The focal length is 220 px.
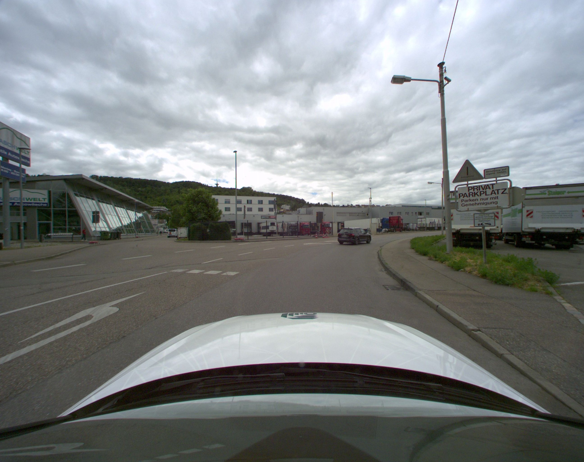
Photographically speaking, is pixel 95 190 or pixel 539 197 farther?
pixel 95 190

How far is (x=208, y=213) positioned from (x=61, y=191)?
19391 millimetres

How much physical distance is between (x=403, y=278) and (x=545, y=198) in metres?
12.5

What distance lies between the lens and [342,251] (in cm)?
1476

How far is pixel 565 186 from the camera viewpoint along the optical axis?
11.8 meters

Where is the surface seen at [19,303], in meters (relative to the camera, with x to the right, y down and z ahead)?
(-5.63, 1.47, 4.44)

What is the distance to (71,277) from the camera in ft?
22.8

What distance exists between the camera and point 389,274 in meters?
7.70

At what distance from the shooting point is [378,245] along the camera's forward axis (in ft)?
64.4

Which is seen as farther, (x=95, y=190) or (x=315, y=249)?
(x=95, y=190)

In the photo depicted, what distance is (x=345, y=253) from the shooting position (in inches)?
538

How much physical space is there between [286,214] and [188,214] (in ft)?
147

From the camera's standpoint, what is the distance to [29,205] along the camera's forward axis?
29.3m

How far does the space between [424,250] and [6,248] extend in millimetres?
29976

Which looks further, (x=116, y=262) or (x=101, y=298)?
(x=116, y=262)

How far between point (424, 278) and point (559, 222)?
12.0 metres

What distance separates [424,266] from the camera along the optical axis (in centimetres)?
814

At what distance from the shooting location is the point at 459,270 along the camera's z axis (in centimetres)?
703

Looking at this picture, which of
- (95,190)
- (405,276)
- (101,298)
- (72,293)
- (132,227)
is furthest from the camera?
(132,227)

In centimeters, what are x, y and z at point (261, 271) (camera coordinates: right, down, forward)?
(-126, 149, 794)

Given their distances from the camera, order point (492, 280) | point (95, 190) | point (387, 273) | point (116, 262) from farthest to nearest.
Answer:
point (95, 190)
point (116, 262)
point (387, 273)
point (492, 280)

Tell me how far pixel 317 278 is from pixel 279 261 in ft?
11.6

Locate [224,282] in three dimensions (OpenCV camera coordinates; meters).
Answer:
(-2.04, 1.49, 6.26)
